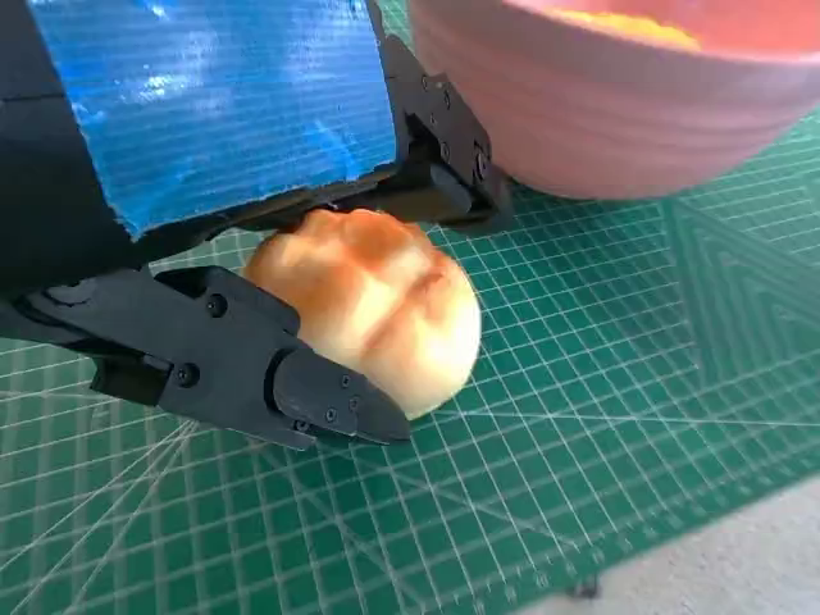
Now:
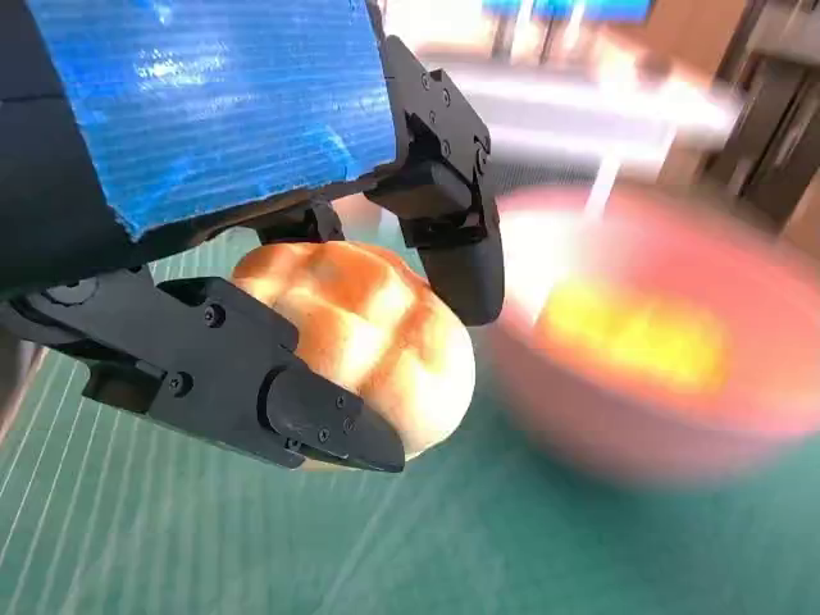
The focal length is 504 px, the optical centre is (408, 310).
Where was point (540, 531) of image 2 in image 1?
[512, 262]
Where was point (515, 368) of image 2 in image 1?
[476, 46]
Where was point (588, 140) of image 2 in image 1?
out of view
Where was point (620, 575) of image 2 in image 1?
[598, 298]
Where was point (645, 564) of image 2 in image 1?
[624, 287]
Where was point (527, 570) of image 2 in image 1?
[497, 297]
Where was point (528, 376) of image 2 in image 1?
[492, 51]
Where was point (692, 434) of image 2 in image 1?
[693, 87]
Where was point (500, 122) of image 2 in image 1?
out of view
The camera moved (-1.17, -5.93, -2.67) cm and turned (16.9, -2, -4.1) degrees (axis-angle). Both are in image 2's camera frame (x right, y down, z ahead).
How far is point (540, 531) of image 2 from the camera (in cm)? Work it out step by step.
Match in image 1: (512, 262)
Lens distortion: small
Corrected for the turn = (512, 262) rotated by (-16.9, 2, 4.1) degrees = (530, 421)
Parallax in y = 421 - 531 = -110 px
Pixels from centre = 421 - 310 = 111 px
Depth = (focal length * move down - pixels from centre * move ahead) / parallax = (504 * (-5.93) - 111 * (-2.67)) / (-110) = (-2988.72 - (-296.37)) / (-110) = -2692.35 / (-110) = 24.5 cm
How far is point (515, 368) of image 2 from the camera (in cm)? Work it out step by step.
Match in image 1: (476, 46)
Lens distortion: small
Corrected for the turn = (476, 46) rotated by (-16.9, 2, 4.1) degrees = (499, 219)
Parallax in y = 219 - 368 = -149 px
Pixels from centre = 219 - 310 = -91 px
Depth = (focal length * move down - pixels from centre * move ahead) / parallax = (504 * (-5.93) - (-91) * (-2.67)) / (-149) = (-2988.72 - 242.97) / (-149) = -3231.69 / (-149) = 21.7 cm
